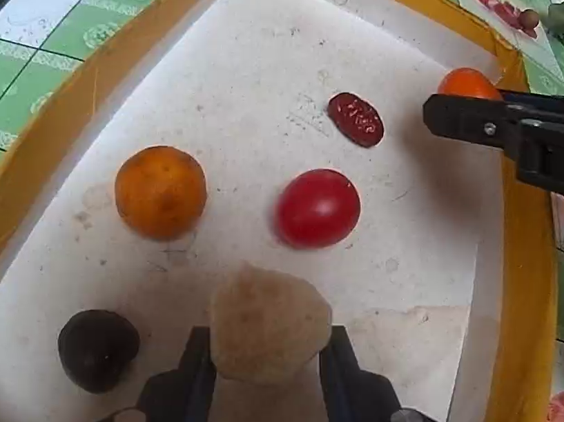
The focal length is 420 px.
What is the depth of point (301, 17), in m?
0.231
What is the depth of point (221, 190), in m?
0.170
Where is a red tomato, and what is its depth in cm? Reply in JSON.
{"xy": [319, 204], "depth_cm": 15.1}
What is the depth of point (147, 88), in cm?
18.0
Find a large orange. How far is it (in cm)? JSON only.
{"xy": [159, 185], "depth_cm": 13.4}
